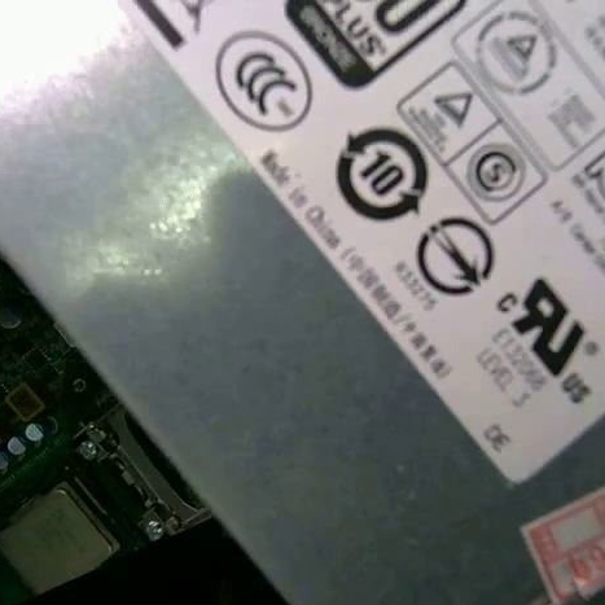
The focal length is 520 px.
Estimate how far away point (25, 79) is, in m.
0.04
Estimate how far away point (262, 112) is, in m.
0.04
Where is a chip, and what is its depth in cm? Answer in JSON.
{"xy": [22, 400], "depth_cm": 17.1}
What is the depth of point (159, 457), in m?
0.18
